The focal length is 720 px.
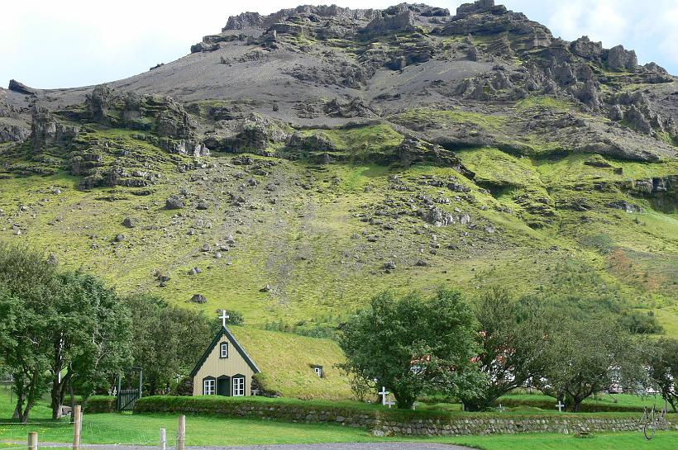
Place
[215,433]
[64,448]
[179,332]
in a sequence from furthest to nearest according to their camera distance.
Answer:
[179,332] → [215,433] → [64,448]

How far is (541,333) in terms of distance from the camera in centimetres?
5109

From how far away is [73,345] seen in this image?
41.7 meters

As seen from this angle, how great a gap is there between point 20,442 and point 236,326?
88.4ft

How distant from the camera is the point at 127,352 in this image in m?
45.8

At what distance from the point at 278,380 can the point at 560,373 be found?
2016 centimetres

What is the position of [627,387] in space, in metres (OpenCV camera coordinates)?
(25.00, 14.13, 62.25)

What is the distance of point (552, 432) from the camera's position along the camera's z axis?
151ft

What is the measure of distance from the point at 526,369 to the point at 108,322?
2847 cm

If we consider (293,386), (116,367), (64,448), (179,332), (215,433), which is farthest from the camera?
(179,332)

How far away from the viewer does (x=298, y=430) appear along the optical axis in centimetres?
3912

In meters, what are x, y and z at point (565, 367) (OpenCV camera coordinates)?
(16.54, 10.46, 52.47)

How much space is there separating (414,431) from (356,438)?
5.26 metres

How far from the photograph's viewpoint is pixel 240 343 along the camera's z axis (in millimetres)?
52969

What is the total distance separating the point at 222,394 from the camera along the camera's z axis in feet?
172

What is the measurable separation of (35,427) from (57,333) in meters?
5.96

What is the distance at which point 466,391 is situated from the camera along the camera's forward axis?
4331cm

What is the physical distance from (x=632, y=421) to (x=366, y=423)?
74.3 feet

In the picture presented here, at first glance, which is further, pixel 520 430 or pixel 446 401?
pixel 446 401

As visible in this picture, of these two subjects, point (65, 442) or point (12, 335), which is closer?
point (65, 442)

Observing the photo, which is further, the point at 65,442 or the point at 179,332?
the point at 179,332

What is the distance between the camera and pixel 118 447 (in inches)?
1187

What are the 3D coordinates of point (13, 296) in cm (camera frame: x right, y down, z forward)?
(-2069, 452, 4562)
